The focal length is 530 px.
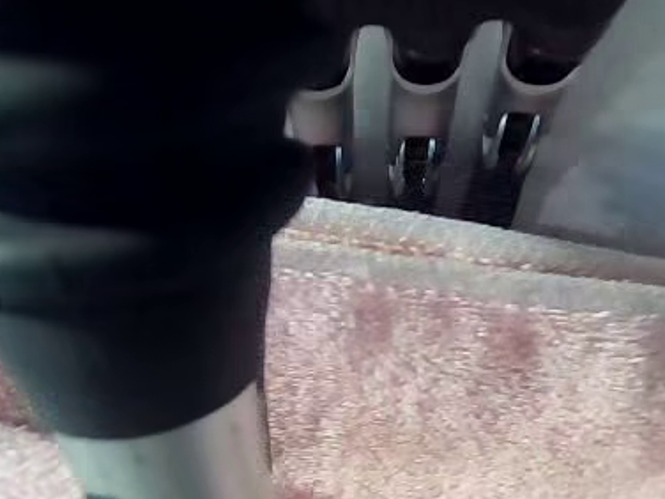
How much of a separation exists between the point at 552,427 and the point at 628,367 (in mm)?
20

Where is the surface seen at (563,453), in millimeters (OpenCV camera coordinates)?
(49, 43, 108)

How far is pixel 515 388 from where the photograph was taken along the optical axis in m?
0.11

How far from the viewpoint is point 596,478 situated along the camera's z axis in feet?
0.35

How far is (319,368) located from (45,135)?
0.08 meters

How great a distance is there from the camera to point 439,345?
0.11 metres

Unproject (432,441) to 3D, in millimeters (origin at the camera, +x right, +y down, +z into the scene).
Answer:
(22, 41, 109)

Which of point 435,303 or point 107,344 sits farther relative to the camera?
point 435,303

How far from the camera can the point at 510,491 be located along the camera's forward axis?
4.18 inches

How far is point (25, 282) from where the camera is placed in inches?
2.02

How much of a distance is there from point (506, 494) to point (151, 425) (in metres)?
0.08

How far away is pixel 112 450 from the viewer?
0.06m

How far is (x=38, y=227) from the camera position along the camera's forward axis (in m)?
0.05

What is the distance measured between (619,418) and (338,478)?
0.200 feet

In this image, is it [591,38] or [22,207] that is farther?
[591,38]

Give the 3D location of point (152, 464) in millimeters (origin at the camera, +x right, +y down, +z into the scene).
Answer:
(-22, 26, 63)

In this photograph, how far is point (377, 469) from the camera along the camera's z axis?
0.356 ft

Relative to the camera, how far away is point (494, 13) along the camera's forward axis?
0.09 m

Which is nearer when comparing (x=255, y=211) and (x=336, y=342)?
(x=255, y=211)

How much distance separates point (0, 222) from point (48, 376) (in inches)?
0.74
